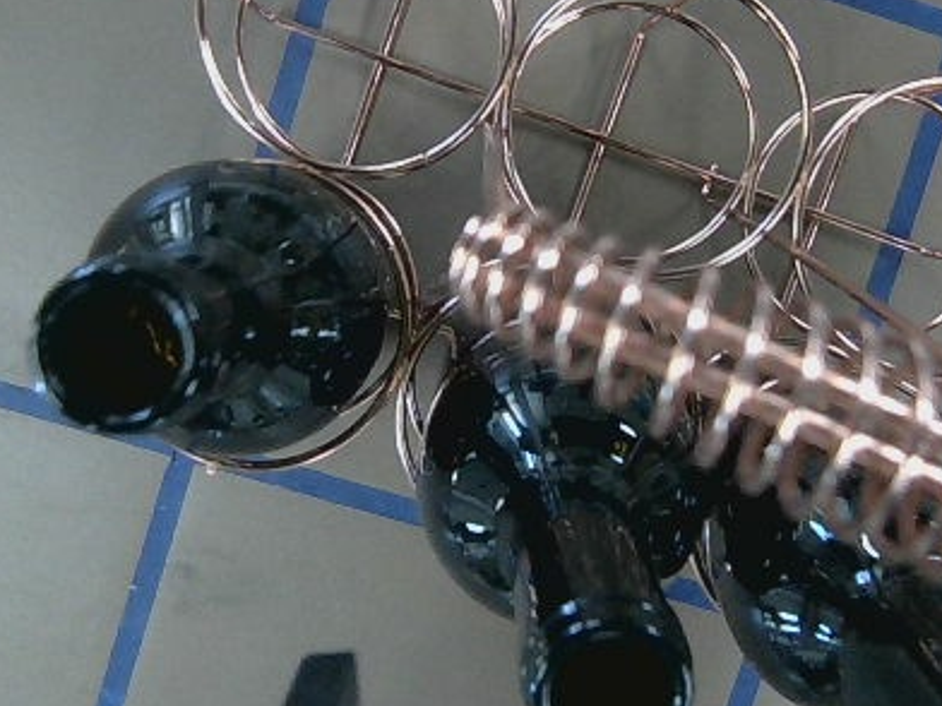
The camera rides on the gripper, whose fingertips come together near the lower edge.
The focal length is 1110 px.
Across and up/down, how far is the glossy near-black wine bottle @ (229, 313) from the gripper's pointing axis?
It's 5.9 centimeters left and 5.3 centimeters up in the gripper's frame.
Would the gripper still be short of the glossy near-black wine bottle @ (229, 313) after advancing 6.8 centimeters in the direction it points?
no
